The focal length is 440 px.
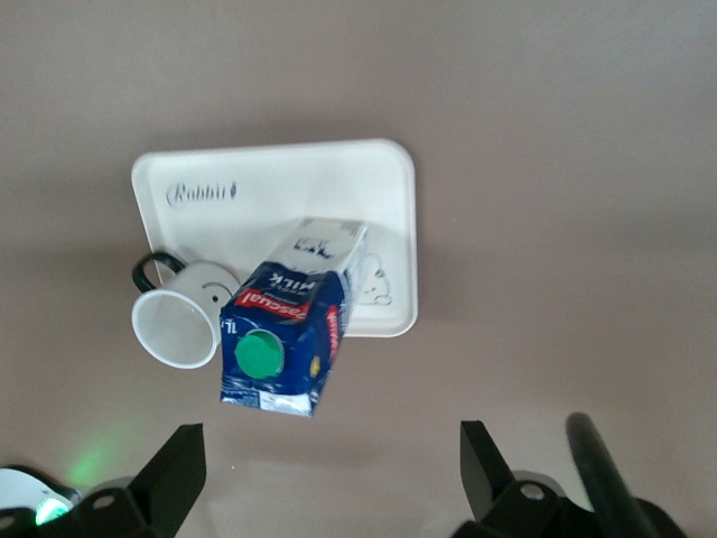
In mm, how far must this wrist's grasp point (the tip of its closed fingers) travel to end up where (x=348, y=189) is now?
322

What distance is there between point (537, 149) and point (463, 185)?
0.075m

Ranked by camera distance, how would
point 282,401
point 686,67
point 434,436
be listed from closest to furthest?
point 282,401 → point 686,67 → point 434,436

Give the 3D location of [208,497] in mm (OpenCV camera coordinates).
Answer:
(-251, 374, 710)

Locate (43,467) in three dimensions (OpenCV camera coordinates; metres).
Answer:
(-0.556, 0.345, 0.752)

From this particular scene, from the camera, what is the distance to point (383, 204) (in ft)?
1.482

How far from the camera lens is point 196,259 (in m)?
0.517

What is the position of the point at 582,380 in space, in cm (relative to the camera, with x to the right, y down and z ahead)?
(25.8, 12.8, 50.3)

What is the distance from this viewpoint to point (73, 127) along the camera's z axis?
0.477 meters

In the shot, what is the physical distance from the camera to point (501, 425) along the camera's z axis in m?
0.550

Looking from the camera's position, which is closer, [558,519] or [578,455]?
[558,519]

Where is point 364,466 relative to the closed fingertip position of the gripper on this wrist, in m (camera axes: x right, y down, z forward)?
(0.016, 0.222, 0.458)

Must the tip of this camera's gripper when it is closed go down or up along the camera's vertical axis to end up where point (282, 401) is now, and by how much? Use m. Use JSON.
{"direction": "down", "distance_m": 0.036}

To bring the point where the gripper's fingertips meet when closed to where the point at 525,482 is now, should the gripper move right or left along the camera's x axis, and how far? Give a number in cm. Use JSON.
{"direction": "right", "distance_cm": 5.2}

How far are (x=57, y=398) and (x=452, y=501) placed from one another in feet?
2.040

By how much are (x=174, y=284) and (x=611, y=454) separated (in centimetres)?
56.1

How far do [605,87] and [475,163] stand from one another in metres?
0.126

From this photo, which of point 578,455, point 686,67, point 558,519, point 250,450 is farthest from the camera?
point 250,450

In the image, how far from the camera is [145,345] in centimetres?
46.9

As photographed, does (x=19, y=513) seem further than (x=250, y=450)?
No

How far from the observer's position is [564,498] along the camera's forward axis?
10.2 centimetres

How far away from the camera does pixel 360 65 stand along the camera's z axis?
15.87 inches

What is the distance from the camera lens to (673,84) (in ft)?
1.208

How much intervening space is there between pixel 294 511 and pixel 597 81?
2.323 feet

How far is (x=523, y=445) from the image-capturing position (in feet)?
1.831

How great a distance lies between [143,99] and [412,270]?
337mm

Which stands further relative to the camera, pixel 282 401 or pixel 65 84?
pixel 65 84
